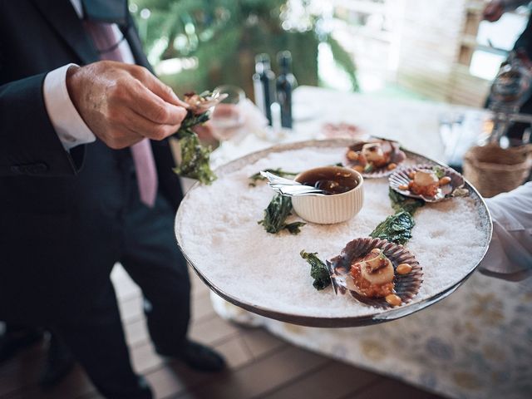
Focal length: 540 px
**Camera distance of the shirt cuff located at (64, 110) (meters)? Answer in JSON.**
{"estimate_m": 0.653}

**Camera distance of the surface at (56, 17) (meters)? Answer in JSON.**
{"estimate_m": 0.766}

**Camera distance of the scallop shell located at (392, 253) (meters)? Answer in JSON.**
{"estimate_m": 0.590}

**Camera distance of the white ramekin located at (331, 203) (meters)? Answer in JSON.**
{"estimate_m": 0.636}

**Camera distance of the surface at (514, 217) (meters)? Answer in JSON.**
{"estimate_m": 0.667}

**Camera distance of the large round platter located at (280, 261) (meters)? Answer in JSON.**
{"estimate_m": 0.617}

